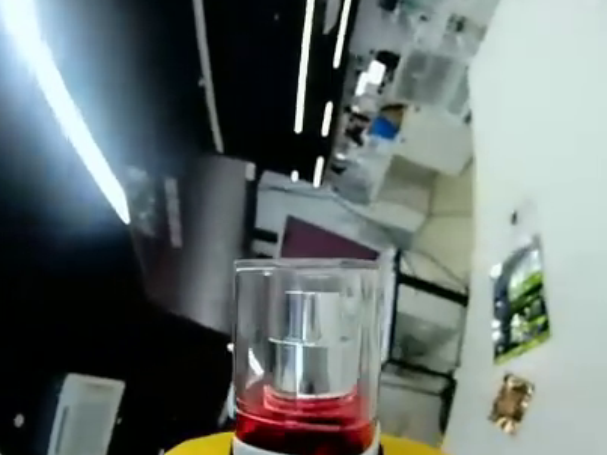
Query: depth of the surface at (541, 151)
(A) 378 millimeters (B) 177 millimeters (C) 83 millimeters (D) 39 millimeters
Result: (A)
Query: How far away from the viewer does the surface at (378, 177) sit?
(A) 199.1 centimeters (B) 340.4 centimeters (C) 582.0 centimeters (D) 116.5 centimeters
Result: (B)
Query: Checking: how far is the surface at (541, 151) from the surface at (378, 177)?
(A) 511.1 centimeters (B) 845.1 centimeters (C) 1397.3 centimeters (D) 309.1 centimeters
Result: (D)
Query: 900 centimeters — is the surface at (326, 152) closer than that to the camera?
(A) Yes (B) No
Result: (A)
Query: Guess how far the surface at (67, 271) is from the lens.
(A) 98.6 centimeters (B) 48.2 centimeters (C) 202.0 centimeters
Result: (C)
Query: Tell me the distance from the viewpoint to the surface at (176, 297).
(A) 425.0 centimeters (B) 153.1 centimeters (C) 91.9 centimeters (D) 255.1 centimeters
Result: (C)
